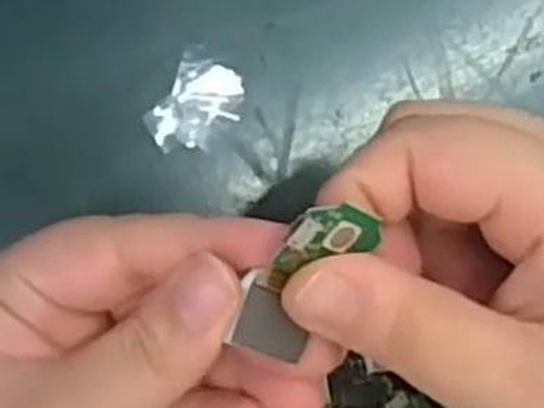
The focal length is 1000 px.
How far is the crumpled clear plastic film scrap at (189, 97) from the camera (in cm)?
30.5
